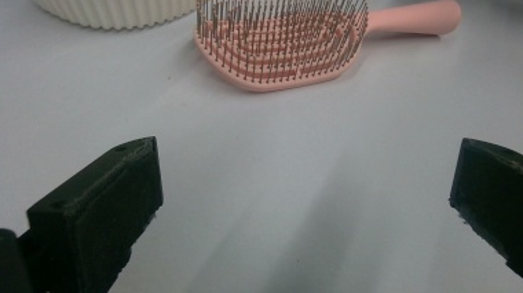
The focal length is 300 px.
Prompt: How wide is the pink handle, so I know how far to open the claw in centimeters? Digits only.
Response: 2.3

Prompt: Depth estimate for the pink handle, please. In centimeters, please. Digits only.
Response: 24.7

Prompt: The pink hairbrush is how far from the camera in centimeters? Digits only.
Response: 20.9

